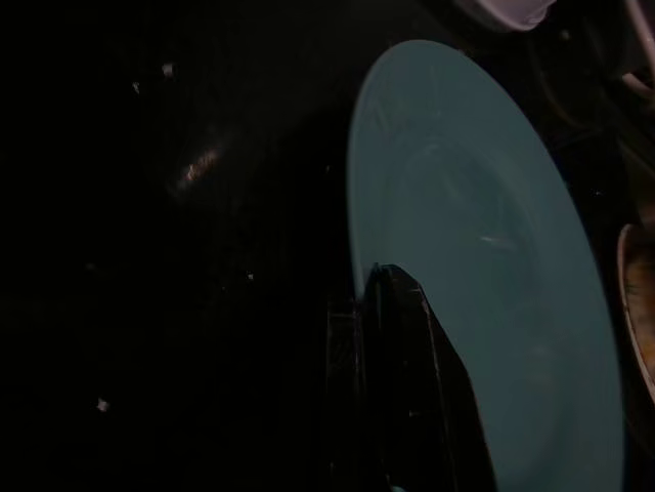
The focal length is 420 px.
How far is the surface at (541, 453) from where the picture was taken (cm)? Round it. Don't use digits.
sixteen centimetres
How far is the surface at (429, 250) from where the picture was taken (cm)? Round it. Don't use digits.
fifteen centimetres
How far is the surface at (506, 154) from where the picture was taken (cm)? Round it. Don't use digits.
twenty centimetres
